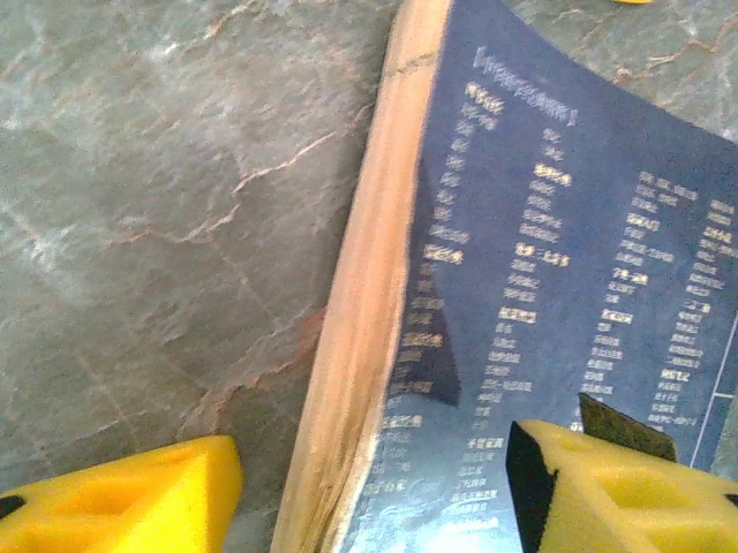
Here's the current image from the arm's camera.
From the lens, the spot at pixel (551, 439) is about 81 mm away.
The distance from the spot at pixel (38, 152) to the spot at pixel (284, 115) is 42 mm.
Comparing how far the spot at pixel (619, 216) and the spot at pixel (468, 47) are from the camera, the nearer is the spot at pixel (468, 47).
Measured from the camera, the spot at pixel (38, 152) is 75 mm away.
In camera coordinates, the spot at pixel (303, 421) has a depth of 97 mm.
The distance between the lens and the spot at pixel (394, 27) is 91 mm.
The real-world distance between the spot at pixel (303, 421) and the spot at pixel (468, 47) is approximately 85 mm.
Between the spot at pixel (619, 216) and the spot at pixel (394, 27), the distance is 73 mm.
